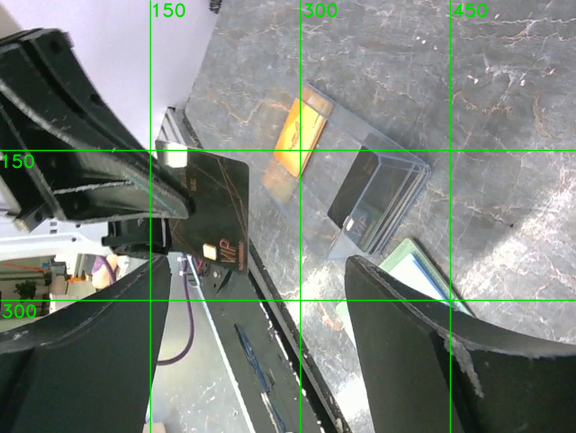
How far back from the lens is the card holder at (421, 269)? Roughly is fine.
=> Roughly 304 millimeters.
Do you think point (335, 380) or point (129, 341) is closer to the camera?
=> Point (129, 341).
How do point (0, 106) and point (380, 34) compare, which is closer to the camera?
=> Point (0, 106).
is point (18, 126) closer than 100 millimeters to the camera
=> No.
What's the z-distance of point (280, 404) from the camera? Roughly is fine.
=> Roughly 437 millimeters.
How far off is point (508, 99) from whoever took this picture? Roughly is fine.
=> Roughly 266 millimeters.
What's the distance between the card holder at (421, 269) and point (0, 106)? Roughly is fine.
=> Roughly 290 millimeters.
